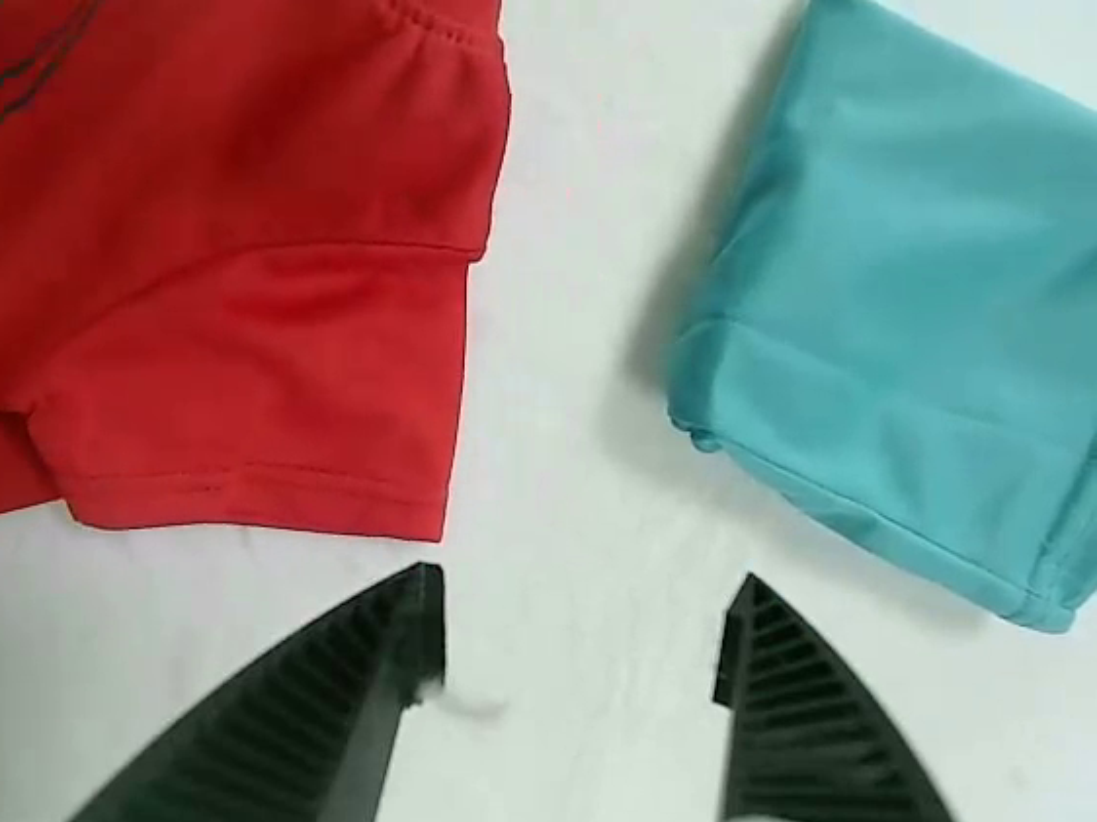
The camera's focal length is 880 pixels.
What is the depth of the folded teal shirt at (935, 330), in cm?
24.7
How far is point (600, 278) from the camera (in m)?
0.260
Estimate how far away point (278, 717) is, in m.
0.100
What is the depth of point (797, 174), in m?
0.239
